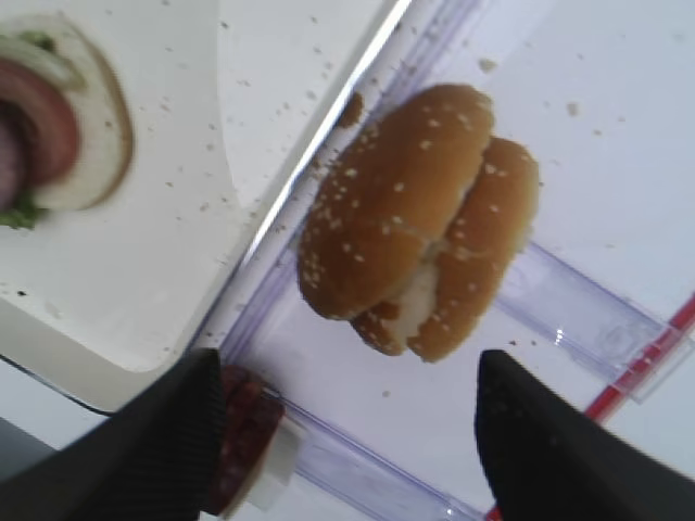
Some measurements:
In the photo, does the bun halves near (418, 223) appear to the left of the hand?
no

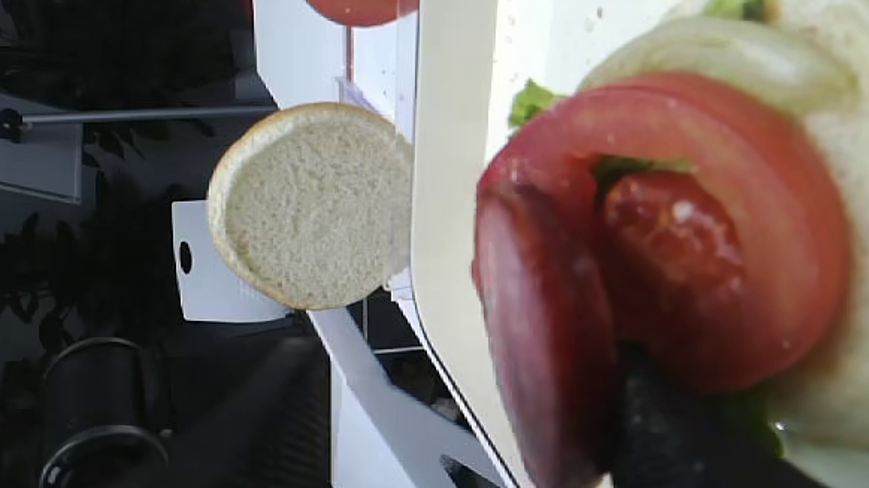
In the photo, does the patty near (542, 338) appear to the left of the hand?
no

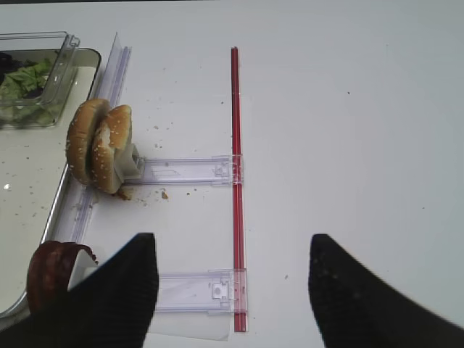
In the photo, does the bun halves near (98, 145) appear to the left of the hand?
yes

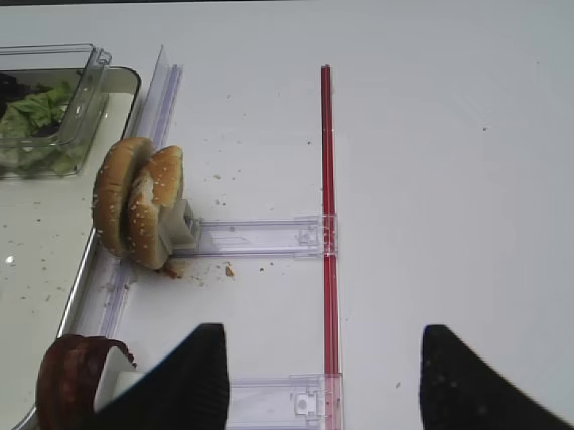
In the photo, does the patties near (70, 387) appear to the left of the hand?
yes

